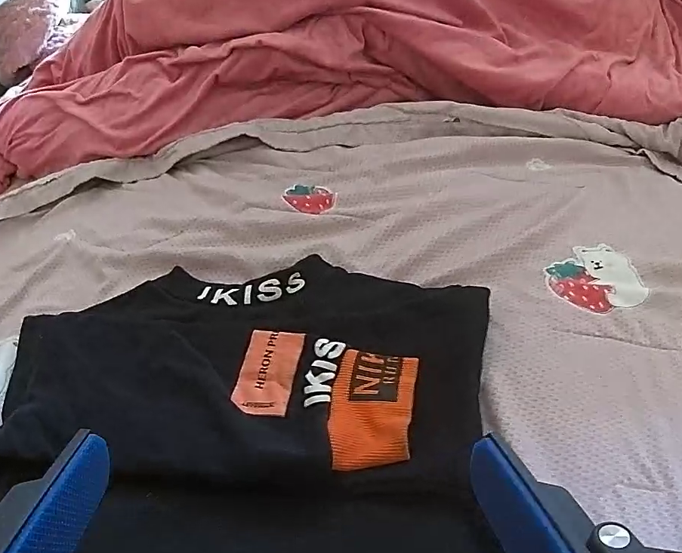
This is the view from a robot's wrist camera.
What's the depth to the point at [386, 412], in m? Leave out the unit.
0.279
What's the depth of the point at [438, 207] in this frame, in m? Leave out the unit.
0.467
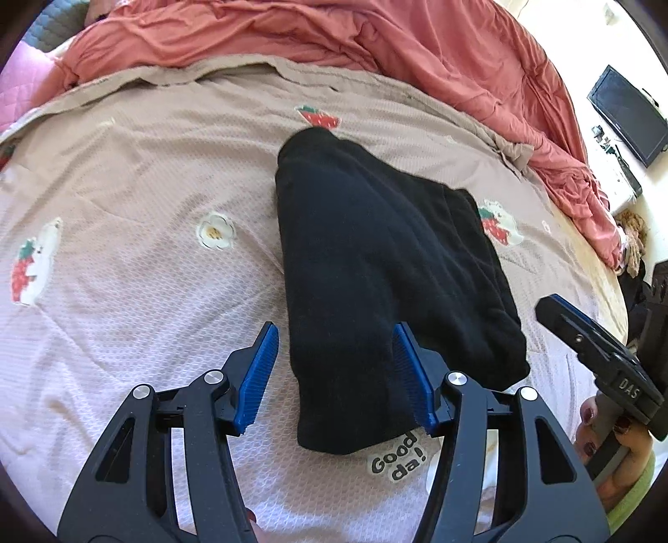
What's the depth to the point at [166, 211], in m? Leave out the unit.
0.186
What's the depth of the point at [376, 233] in this frame, in m? Leave out the unit.
0.159
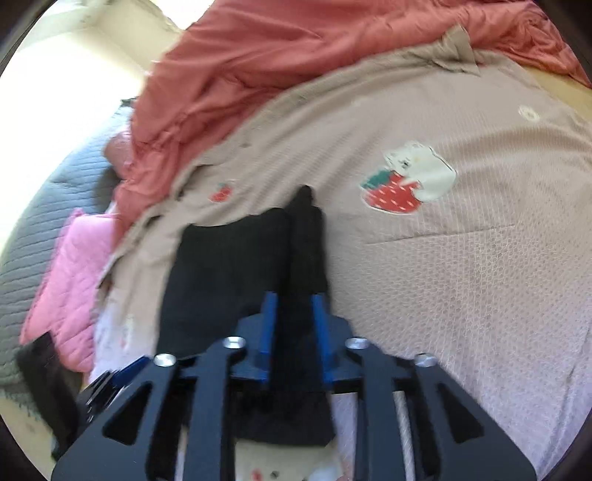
What's the depth to the point at [421, 150], in m? Leave out the unit.
0.195
What's the depth of the point at [328, 365] in this frame, in m? Leave out the unit.
0.068
